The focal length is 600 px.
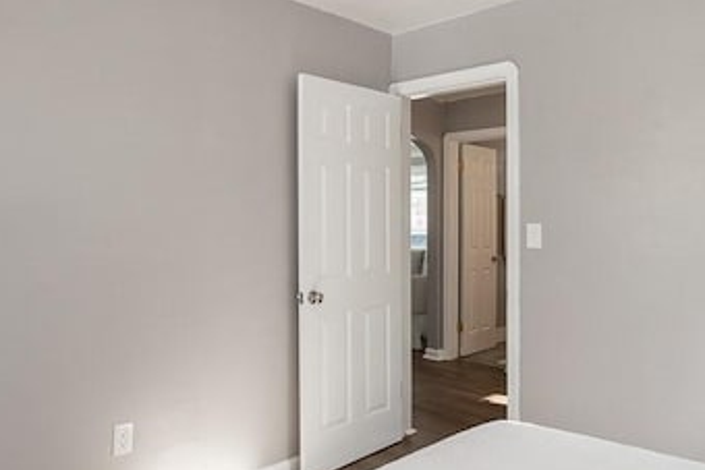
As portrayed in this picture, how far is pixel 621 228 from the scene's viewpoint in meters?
2.66

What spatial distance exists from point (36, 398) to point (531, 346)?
2140mm

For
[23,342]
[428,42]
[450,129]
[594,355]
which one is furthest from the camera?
[450,129]

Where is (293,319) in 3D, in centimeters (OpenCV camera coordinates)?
(-29, 43, 307)

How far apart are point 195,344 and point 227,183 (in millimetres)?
730

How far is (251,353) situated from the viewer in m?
2.89

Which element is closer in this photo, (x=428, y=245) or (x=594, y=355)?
(x=594, y=355)

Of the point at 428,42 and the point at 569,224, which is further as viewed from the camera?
the point at 428,42

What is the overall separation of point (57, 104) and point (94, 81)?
171 mm

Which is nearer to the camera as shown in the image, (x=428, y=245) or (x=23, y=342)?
(x=23, y=342)

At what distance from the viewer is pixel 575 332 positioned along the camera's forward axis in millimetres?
2806

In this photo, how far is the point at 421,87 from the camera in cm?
341

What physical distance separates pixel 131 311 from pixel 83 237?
1.14ft

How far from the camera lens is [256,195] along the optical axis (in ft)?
9.51

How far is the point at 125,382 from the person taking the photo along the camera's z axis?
2444 millimetres

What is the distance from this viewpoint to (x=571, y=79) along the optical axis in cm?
281

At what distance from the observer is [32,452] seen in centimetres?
222

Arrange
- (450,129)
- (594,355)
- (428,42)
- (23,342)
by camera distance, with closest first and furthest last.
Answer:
(23,342) → (594,355) → (428,42) → (450,129)

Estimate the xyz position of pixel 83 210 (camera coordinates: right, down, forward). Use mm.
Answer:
(-1004, -96, 2344)

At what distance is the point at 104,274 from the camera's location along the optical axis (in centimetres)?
239

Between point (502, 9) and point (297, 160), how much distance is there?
131 cm

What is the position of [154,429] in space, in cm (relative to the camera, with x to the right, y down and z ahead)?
(-80, 79, 254)

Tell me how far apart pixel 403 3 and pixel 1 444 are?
8.42 ft
